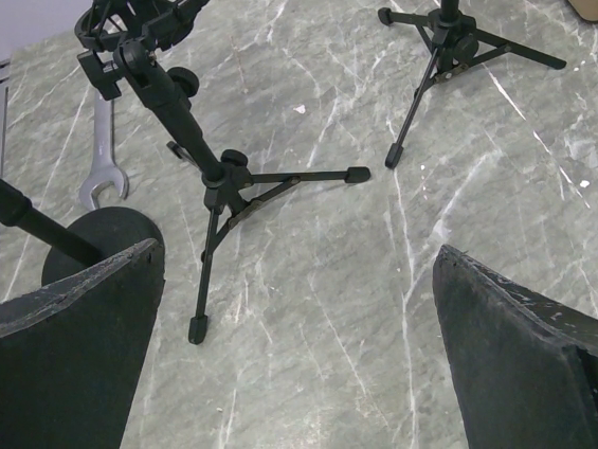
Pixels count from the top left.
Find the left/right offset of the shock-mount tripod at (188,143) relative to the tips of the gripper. That's 8.1 centimeters to the left.
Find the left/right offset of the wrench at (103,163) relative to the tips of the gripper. That's 21.4 centimeters to the left.
